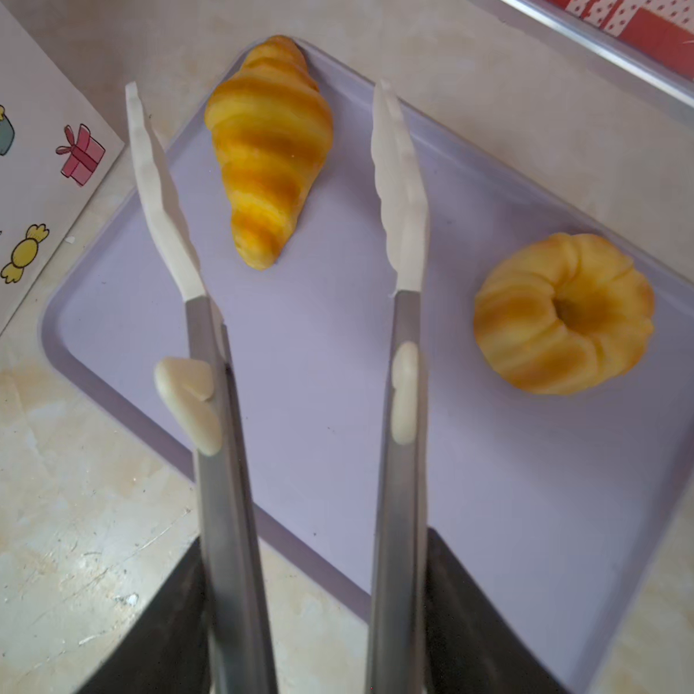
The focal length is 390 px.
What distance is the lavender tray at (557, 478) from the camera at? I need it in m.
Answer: 0.239 meters
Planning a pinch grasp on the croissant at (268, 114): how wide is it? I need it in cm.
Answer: 7.6 centimeters
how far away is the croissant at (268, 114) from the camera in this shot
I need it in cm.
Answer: 24.2 centimeters
